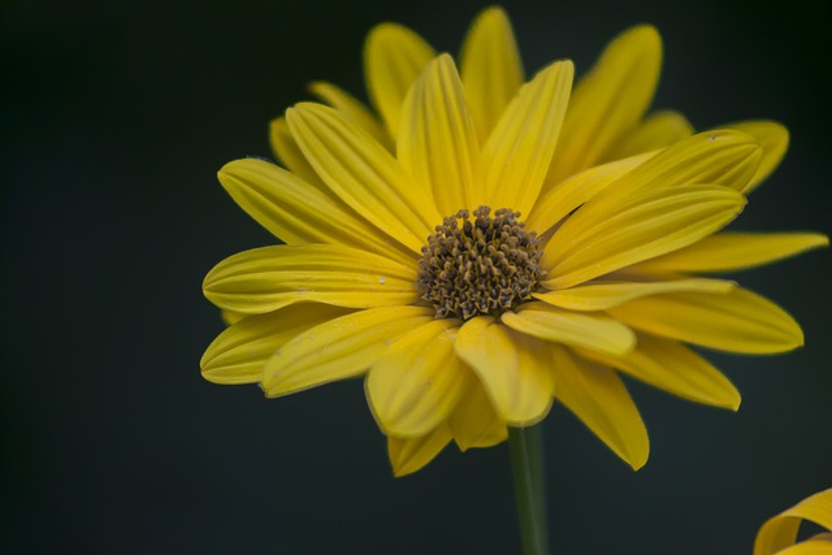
Prompt: Could you estimate how far the flower disc florets is from the camera? Report lengths in centimeters.
Response: 18.7 cm

Prompt: Not the pixel distance, the real one: how far is the surface at <333, 258> from the yellow flower seen at <498, 250>? Report lengths in centimeters.
Response: 1.9 cm

Prompt: Could you work out the distance between the surface at <472, 404> and the yellow petal seen at <307, 278>? Report lengths in centimeters.
Response: 2.4 cm

Prompt: How much extra depth does the yellow flower seen at <498, 250> have over the surface at <572, 329>? Report lengths in centimeters.
Response: 2.6 cm

Prompt: How much distance separates the camera from the yellow petal seen at <307, 278>? Report lengths in centimeters.
Response: 17.9 cm

Prompt: I want to know how far the surface at <472, 404> is from the camera. Report lengths in centimeters.
Response: 16.8 cm

